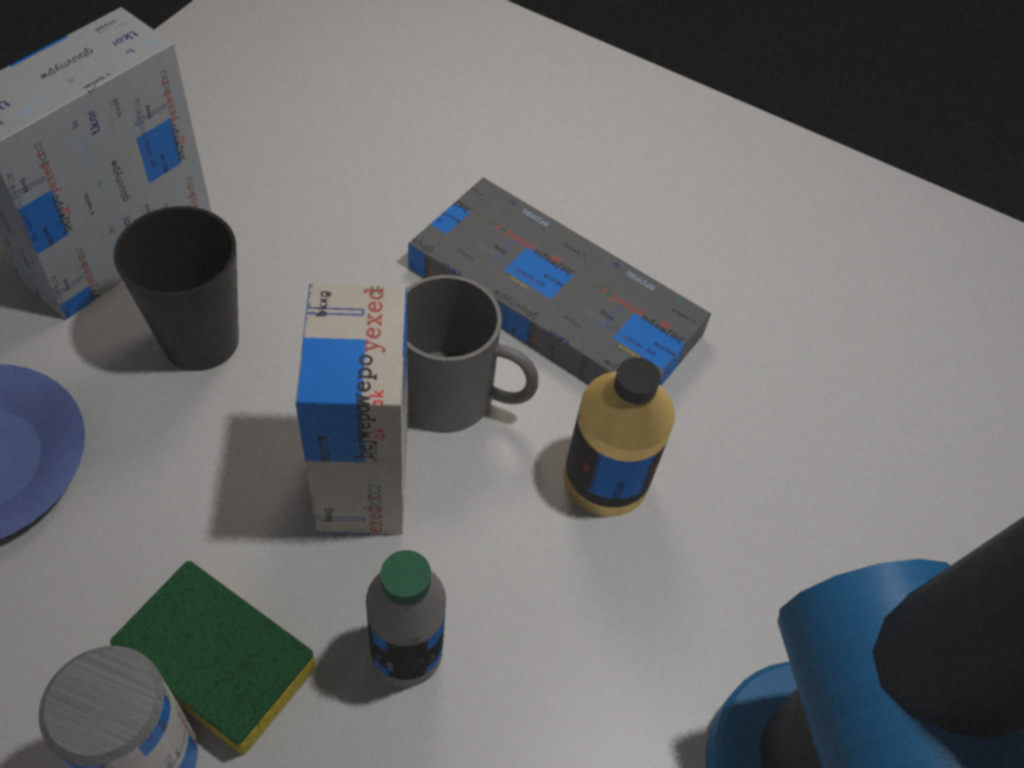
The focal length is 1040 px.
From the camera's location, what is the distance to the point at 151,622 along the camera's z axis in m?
0.691

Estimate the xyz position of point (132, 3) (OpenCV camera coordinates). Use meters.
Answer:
(-0.798, -0.800, 2.181)

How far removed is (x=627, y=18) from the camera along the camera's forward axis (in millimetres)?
2288

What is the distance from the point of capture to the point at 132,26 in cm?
78.3

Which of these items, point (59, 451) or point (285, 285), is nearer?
point (59, 451)

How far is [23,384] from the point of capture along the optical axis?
806mm

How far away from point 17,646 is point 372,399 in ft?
1.022

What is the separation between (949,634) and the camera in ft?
1.568

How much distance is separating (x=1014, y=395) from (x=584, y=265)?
38.7 centimetres

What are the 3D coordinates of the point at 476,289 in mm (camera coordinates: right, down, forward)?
(-27, -72, 790)

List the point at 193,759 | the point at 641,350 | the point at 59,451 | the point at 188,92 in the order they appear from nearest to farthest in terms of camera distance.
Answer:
the point at 193,759, the point at 59,451, the point at 641,350, the point at 188,92

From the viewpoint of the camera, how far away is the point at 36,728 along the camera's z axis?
0.675m

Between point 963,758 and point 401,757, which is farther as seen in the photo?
point 401,757

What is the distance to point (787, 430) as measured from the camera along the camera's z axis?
855 millimetres

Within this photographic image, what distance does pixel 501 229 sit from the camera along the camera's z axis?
912mm

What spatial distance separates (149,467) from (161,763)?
9.99 inches

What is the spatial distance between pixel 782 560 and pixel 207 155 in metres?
0.633
